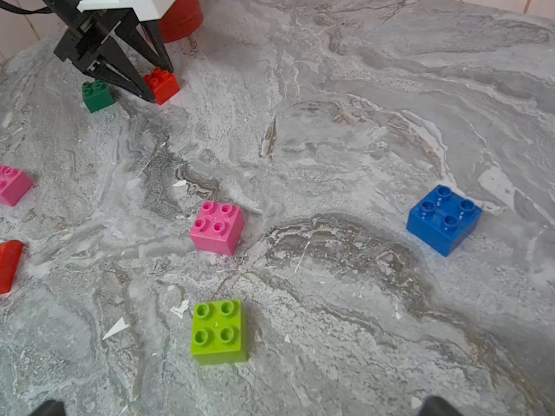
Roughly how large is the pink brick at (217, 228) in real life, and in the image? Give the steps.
Actual span: about 3.6 cm
Opposite edges: (211, 251), (224, 204)
Apparent span = sqrt((224 - 211)^2 + (251 - 204)^2) = 49 px
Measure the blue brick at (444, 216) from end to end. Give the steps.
Actual span: about 3.7 cm
Opposite edges: (426, 242), (459, 196)
Apparent span = sqrt((459 - 426)^2 + (242 - 196)^2) = 57 px
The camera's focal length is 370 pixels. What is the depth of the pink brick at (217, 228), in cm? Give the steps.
Depth = focal length * actual span / apparent span = 370 * 3.6 / 49 = 27.2 cm
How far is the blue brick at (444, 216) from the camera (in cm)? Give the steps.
Depth = focal length * actual span / apparent span = 370 * 3.7 / 57 = 24.0 cm
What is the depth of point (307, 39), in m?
0.453
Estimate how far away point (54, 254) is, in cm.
33.1
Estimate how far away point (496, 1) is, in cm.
40.8
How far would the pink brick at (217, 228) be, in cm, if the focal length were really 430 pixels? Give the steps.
Depth = focal length * actual span / apparent span = 430 * 3.6 / 49 = 31.6 cm
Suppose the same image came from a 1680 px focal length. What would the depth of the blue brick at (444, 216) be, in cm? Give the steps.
Depth = focal length * actual span / apparent span = 1680 * 3.7 / 57 = 109.1 cm
